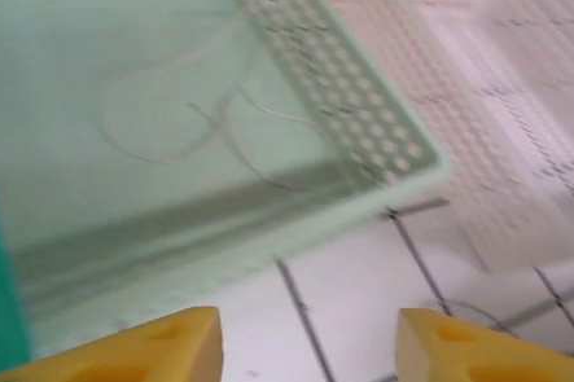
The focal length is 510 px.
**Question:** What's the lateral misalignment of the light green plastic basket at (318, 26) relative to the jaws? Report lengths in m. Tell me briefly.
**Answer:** 0.009 m right, more or less.

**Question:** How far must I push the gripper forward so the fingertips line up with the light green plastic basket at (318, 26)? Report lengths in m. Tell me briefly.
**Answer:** 0.310 m from the fingertips.

